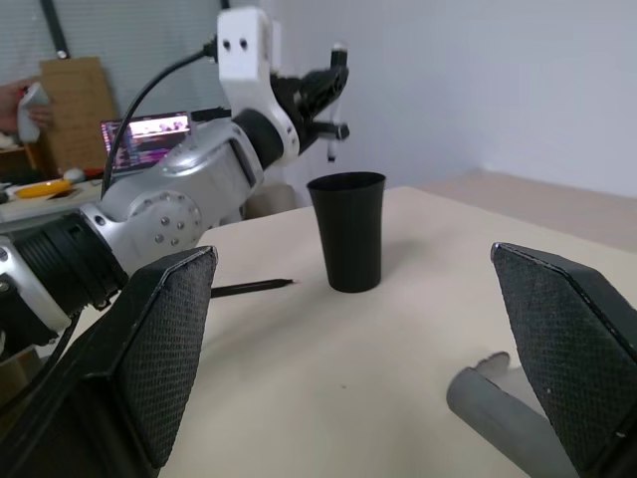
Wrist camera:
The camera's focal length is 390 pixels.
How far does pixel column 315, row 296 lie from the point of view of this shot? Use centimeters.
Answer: approximately 43.9 cm
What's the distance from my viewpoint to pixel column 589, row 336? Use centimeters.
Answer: approximately 6.6 cm
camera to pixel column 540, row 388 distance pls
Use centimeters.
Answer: approximately 8.0 cm
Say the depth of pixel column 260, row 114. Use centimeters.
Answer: approximately 30.8 cm
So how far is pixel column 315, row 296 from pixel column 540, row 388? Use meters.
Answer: approximately 0.363 m
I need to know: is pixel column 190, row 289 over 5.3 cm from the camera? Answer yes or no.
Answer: yes
